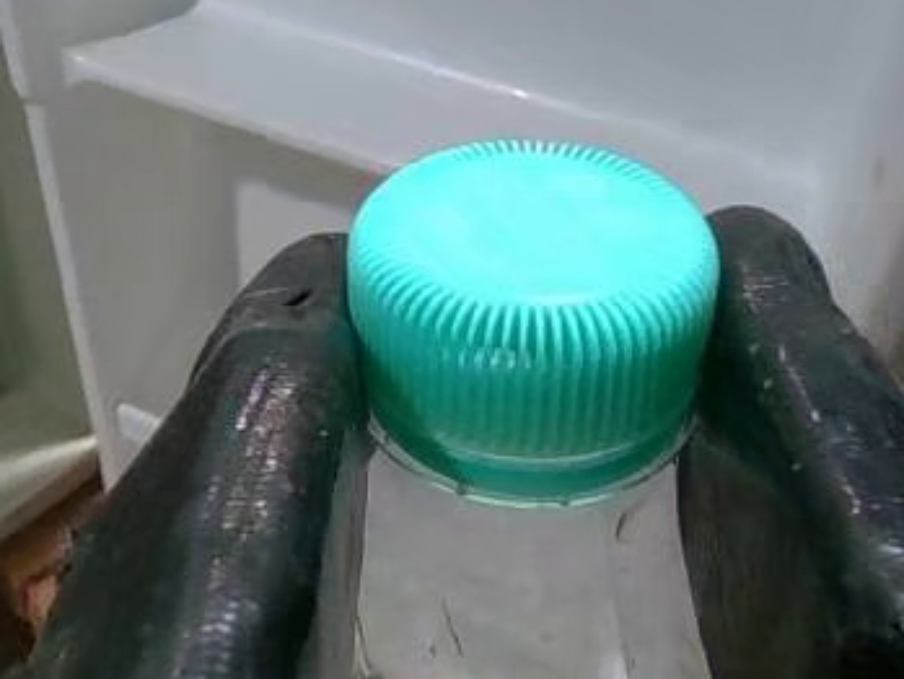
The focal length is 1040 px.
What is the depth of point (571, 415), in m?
0.077
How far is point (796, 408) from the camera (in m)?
0.068
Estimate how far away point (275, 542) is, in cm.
6.1
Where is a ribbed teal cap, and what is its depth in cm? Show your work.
Location: (532, 281)
Edges: (356, 322), (708, 322)
Apparent size = 708 - 356 = 352 px
Real size ~ 2.7 cm
Depth = focal length * real size / apparent size = 1040 * 2.7 / 352 = 8.0 cm
